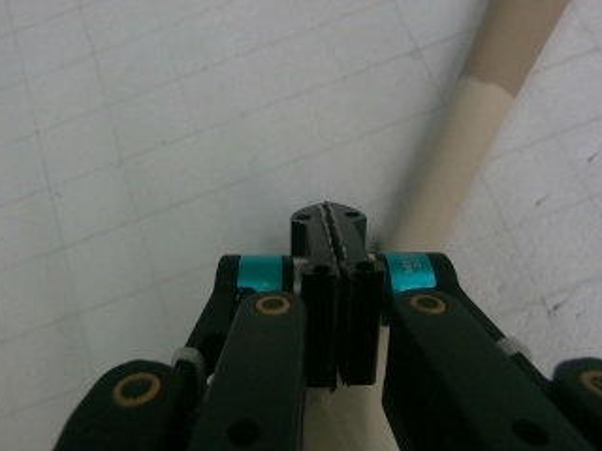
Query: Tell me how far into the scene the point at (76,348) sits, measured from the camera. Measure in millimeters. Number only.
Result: 108
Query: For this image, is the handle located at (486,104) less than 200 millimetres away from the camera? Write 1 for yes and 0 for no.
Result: 1
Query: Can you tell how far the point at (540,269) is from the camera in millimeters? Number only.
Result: 107
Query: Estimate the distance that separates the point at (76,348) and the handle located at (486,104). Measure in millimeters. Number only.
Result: 132
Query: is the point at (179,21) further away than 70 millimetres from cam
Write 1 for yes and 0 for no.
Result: 1
